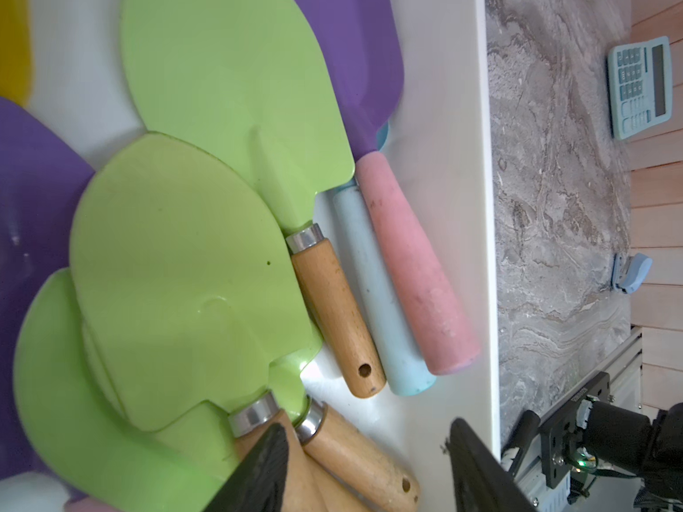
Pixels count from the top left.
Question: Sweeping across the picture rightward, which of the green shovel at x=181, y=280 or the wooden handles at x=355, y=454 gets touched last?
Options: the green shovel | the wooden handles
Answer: the wooden handles

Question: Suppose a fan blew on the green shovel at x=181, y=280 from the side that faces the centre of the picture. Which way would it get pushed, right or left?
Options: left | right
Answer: left

